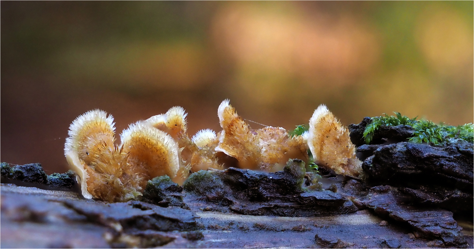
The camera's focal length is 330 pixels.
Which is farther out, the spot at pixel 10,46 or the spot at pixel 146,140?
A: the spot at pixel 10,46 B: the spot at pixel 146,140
A
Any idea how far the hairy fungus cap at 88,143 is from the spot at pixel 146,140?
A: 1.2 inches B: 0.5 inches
B
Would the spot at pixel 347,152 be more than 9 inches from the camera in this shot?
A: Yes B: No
B
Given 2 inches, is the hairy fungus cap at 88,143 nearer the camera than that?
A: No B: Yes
A
